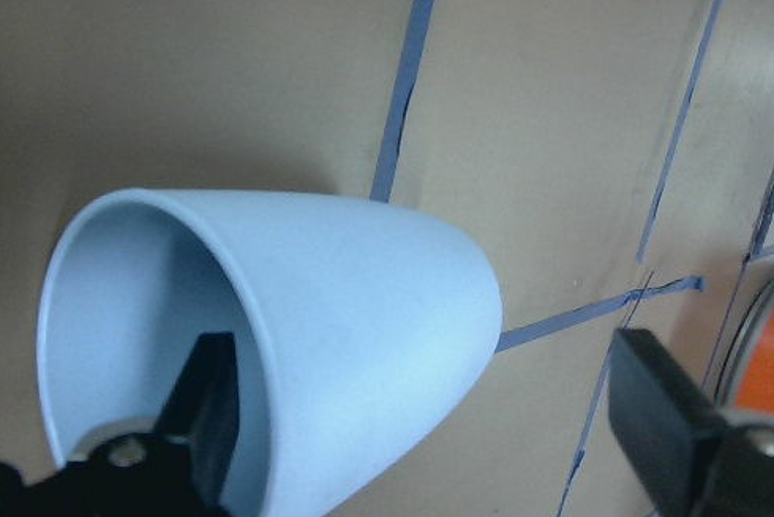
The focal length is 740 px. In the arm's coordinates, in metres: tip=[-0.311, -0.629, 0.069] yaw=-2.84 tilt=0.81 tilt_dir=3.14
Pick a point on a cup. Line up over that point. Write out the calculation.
Cup: at (360, 305)
Going straight down, the gripper lands at: (406, 344)
Gap right in the picture ≈ -0.008 m
Gap up in the picture ≈ 0.013 m
Picture right, in the arm's axes = (cos(yaw), sin(yaw)) = (cos(-2.84), sin(-2.84)) = (-0.955, -0.297)
Picture up, in the arm's axes = (-sin(yaw), cos(yaw)) = (0.297, -0.955)
Move = gap right × picture right + gap up × picture up = -0.008 × (-0.955, -0.297) + 0.013 × (0.297, -0.955) = (0.012, -0.010) m
New position = tip + move = (-0.311, -0.629) + (0.012, -0.010) = (-0.299, -0.639) m
Length of the move = √(0.012² + (-0.010)²) = 0.016 m
Lined up before the move (within 0.02 m)? 0.016 < 0.02, so yes
